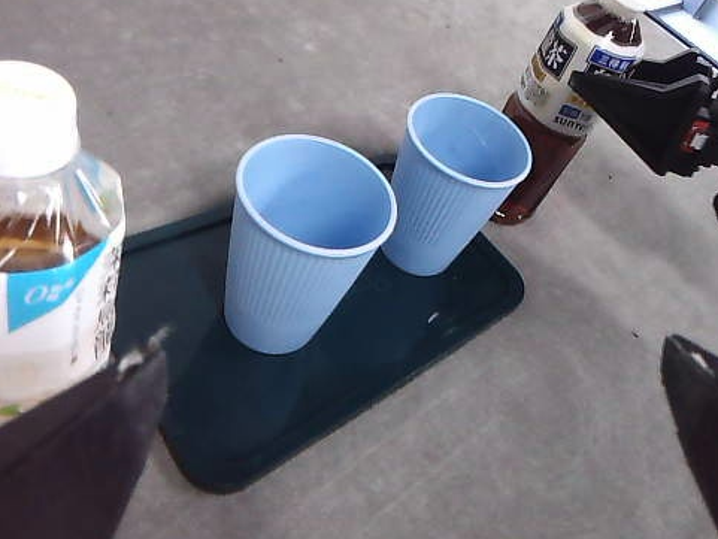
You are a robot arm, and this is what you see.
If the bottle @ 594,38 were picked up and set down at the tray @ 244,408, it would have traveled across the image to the left.
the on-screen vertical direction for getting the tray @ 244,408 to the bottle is up
